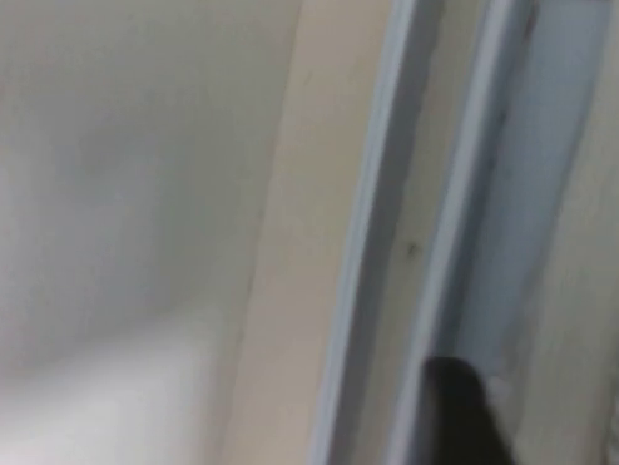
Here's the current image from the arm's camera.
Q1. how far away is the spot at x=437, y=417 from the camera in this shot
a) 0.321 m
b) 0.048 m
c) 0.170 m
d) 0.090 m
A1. d

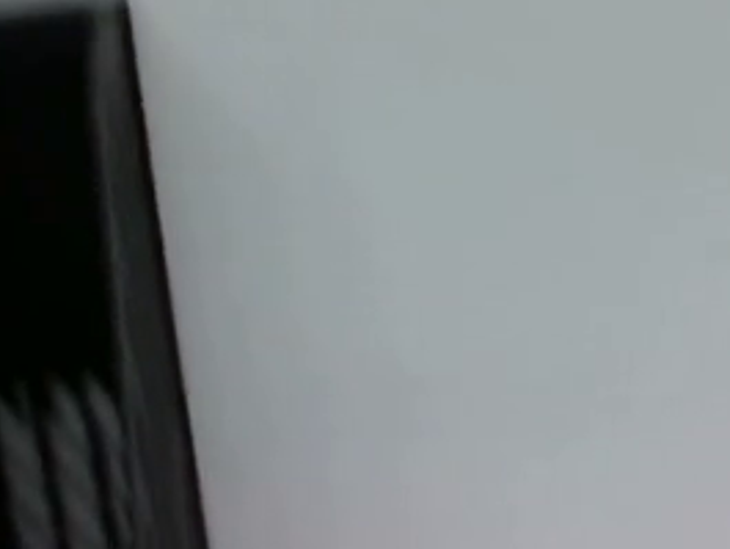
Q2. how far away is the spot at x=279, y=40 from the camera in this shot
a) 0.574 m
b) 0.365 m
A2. a

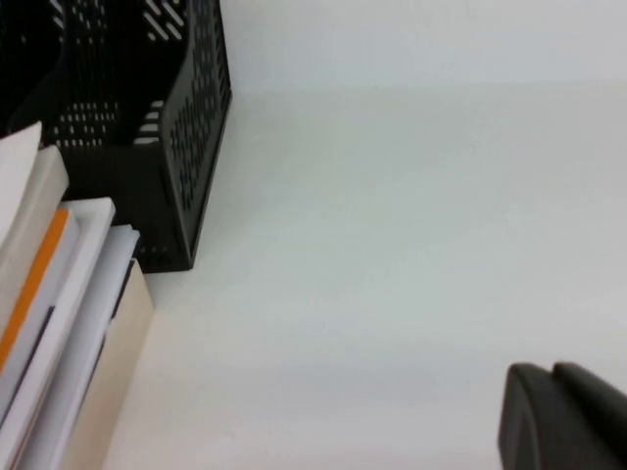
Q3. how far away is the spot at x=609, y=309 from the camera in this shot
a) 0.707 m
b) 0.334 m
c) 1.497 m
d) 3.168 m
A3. b

